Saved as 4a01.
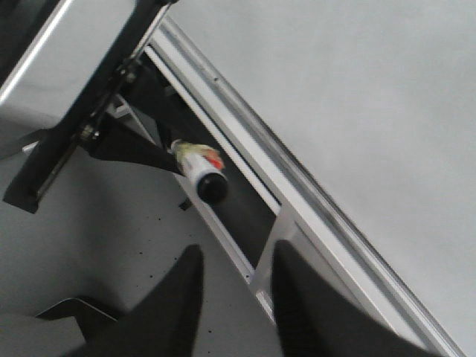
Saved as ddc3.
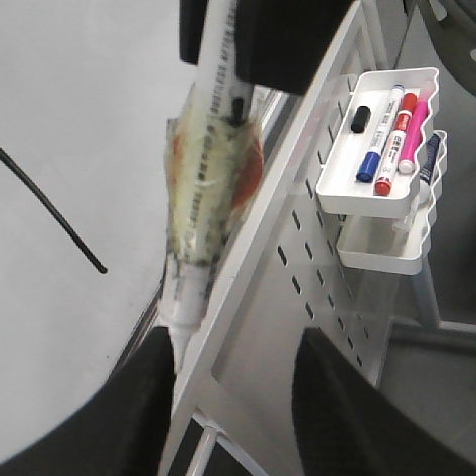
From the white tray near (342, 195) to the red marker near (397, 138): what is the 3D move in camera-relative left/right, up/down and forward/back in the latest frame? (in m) right 0.063 m, up 0.060 m, forward 0.039 m
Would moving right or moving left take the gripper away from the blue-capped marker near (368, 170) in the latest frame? left
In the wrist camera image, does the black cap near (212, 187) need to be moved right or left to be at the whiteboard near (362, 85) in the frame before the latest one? right
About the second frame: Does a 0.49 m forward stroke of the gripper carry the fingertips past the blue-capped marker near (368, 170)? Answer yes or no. yes
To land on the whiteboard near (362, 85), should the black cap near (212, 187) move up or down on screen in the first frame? up
